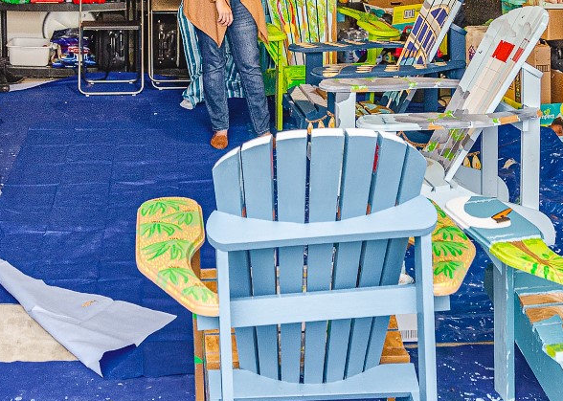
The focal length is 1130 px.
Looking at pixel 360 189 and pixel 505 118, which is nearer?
pixel 360 189

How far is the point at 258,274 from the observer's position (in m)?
2.54

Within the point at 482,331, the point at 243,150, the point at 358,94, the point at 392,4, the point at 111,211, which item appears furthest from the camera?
the point at 392,4

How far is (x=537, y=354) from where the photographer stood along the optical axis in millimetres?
3005

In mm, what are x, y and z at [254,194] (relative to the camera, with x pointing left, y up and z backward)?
(59, 13, -2465)

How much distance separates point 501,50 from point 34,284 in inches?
78.0

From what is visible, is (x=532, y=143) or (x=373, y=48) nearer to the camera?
(x=532, y=143)

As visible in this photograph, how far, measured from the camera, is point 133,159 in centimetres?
579

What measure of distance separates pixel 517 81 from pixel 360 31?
916 millimetres

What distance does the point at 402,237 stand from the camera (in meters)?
2.52

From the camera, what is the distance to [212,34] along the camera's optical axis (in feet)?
19.6

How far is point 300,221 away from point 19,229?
2490 millimetres

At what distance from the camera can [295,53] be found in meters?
6.29

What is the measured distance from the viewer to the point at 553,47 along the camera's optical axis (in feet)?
19.8

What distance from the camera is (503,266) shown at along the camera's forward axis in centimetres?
303

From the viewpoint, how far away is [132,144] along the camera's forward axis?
6.08 m

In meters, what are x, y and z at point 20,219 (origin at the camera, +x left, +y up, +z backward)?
(1.09, -0.08, -4.83)

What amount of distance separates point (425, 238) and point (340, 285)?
0.77 ft

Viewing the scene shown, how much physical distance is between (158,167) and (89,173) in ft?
1.12

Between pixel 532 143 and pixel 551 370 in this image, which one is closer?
pixel 551 370

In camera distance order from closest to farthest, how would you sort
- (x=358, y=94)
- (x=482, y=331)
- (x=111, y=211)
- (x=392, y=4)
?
1. (x=482, y=331)
2. (x=111, y=211)
3. (x=358, y=94)
4. (x=392, y=4)

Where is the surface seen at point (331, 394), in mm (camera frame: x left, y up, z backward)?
(-121, -465, -2724)

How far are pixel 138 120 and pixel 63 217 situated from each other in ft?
6.17
